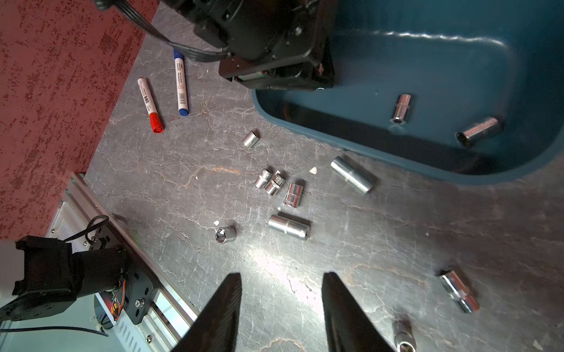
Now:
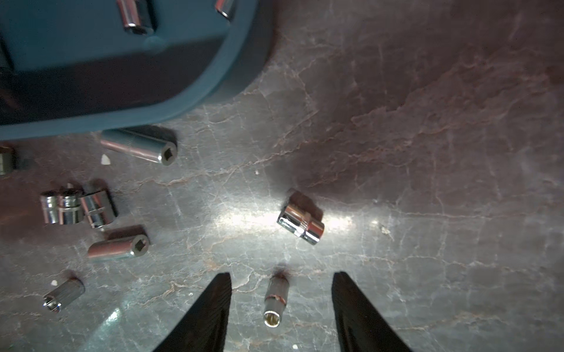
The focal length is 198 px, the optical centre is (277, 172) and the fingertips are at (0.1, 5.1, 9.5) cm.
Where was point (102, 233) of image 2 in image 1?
[277, 210]
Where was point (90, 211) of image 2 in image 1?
[291, 193]
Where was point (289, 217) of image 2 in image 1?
[450, 280]
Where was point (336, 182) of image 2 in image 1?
[498, 277]
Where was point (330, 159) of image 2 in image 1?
[499, 256]
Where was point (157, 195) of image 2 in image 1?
[336, 208]
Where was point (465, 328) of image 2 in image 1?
out of view
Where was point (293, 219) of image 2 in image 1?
[453, 284]
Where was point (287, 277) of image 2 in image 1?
[413, 329]
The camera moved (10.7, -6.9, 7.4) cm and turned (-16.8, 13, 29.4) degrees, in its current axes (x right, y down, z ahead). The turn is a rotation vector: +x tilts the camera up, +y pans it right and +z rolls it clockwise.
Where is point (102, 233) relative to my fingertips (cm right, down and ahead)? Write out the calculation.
Match in image 1: (277, 210)
Lens distortion: small
With the camera's turn undone = (277, 210) rotated by (16.8, -13, -29.4) degrees = (237, 160)
Shift in x = 237 - 102 = 135 px
Pixels from centre = 237 - 277 = -40 px
Depth = (focal length * move right - pixels from centre * move ahead) / shift = (198 * 10.7 - (-40) * 7.4) / 135 = (2118.6 - (-296)) / 135 = 2414.6 / 135 = 17.9 cm
Right of the camera: about -15.9 cm
Down from the camera: about 5.1 cm
Offset = (right, down, depth) - fingertips = (-15.9, 5.1, 17.9) - (0.1, 5.1, 9.5) = (-16.0, 0.0, 8.4) cm
Between the fingers? no
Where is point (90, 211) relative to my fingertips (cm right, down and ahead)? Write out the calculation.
Match in image 1: (291, 193)
Lens distortion: small
With the camera's turn undone = (291, 193) rotated by (16.8, -13, -29.4) degrees = (241, 138)
Shift in x = 241 - 90 = 151 px
Pixels from centre = 241 - 277 = -36 px
Depth = (focal length * move right - pixels from centre * move ahead) / shift = (198 * 10.7 - (-36) * 7.4) / 151 = (2118.6 - (-266.4)) / 151 = 2385 / 151 = 15.8 cm
Right of the camera: about -15.0 cm
Down from the camera: about 2.9 cm
Offset = (right, down, depth) - fingertips = (-15.0, 2.9, 15.8) - (0.1, 5.1, 9.5) = (-15.1, -2.2, 6.3) cm
Between the fingers? no
